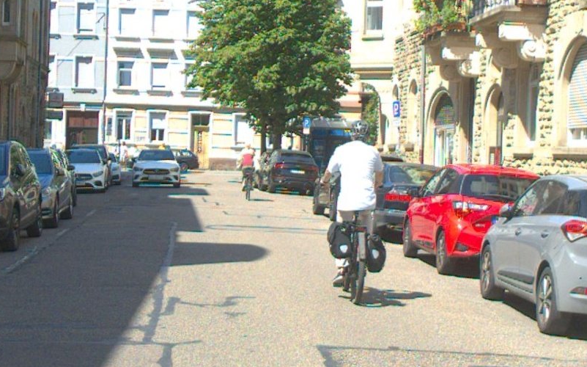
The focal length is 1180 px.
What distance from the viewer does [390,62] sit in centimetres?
4402

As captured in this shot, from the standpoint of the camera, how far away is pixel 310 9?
55.1 metres

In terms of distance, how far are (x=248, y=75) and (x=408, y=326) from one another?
44361mm

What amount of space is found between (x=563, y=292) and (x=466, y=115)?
22743 millimetres

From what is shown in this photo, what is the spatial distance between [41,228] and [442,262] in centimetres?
711

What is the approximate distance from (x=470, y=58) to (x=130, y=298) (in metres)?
20.8

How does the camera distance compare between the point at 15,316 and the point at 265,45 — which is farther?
the point at 265,45

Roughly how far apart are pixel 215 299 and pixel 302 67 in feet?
141

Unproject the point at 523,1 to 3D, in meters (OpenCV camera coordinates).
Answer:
(4.91, -3.71, 25.54)

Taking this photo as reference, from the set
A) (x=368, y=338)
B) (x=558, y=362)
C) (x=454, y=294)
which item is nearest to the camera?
(x=558, y=362)

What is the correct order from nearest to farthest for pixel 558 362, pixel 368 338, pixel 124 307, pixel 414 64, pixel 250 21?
1. pixel 558 362
2. pixel 368 338
3. pixel 124 307
4. pixel 414 64
5. pixel 250 21

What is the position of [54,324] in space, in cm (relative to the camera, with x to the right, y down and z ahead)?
(-210, 118, 1034)

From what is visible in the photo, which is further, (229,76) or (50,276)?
(229,76)

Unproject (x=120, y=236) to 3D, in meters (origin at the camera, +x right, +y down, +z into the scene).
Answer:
(-2.95, 0.87, 20.12)

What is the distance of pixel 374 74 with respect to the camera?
44.6 metres

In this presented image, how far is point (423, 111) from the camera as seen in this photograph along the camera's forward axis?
38265 mm

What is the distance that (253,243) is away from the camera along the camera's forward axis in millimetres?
19551

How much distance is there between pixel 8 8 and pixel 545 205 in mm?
38613

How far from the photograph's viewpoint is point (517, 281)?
41.7 ft

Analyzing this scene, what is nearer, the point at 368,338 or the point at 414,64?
the point at 368,338

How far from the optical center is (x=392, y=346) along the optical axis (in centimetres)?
967

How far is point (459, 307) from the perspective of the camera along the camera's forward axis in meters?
12.6

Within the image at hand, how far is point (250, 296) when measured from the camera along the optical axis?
12.4 m
